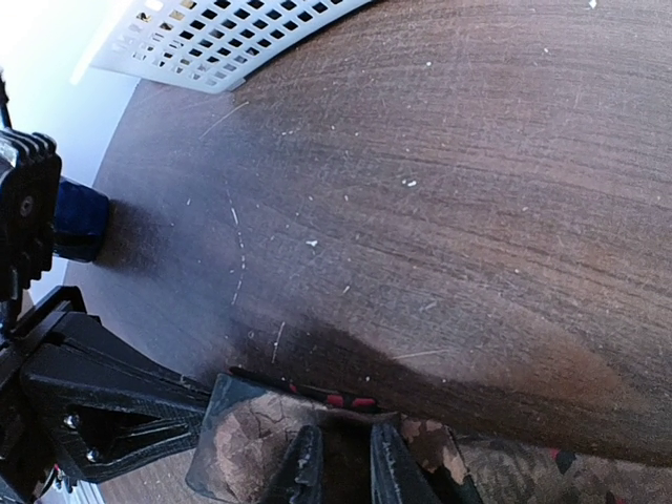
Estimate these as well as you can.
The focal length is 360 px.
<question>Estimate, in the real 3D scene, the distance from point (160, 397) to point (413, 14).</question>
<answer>20.4 cm</answer>
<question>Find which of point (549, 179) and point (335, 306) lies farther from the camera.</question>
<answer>point (335, 306)</answer>
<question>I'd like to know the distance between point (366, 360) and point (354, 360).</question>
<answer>0.5 cm</answer>
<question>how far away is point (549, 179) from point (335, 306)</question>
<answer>8.8 cm</answer>
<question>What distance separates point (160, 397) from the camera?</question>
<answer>10.7 cm</answer>
